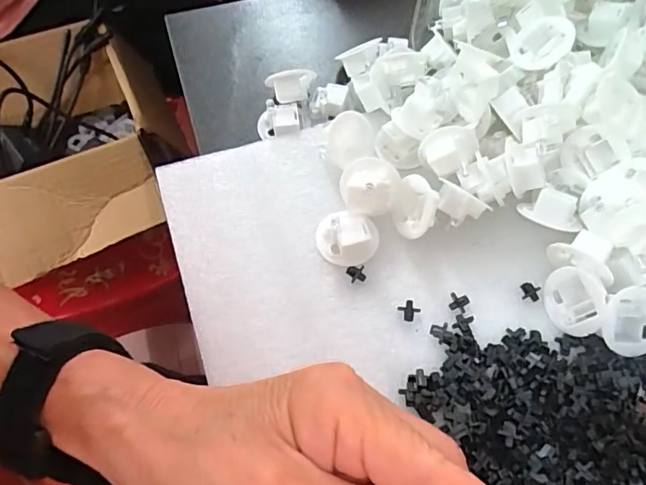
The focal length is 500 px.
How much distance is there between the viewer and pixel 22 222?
507 mm

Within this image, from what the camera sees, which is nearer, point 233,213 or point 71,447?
point 71,447

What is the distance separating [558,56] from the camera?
25.9cm

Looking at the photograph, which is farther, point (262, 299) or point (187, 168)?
point (187, 168)

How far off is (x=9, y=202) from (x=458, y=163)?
447 mm

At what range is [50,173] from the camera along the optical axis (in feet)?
1.67

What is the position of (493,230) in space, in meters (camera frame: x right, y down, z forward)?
(0.093, -0.006, 0.269)

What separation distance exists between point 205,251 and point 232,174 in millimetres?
51

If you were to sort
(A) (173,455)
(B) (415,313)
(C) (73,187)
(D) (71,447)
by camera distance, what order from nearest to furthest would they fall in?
(A) (173,455)
(D) (71,447)
(B) (415,313)
(C) (73,187)

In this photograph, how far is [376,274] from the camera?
260 mm

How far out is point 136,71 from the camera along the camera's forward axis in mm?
677

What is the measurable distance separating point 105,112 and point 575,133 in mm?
615

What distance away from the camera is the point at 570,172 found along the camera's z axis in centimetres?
25.9

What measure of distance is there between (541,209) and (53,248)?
0.46 metres

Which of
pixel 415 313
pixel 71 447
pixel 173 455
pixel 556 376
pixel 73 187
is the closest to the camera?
pixel 173 455

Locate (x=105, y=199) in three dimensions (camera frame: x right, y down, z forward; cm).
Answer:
(-22.1, -4.4, 52.5)

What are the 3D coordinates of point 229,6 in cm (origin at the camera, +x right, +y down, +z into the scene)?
(-6.9, -17.5, 37.5)

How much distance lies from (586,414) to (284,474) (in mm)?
139

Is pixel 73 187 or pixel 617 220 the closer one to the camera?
pixel 617 220

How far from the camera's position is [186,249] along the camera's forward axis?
0.27 meters

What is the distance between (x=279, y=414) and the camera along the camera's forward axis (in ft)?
0.55

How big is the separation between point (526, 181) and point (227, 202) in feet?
0.53

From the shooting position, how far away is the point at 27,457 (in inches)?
8.08
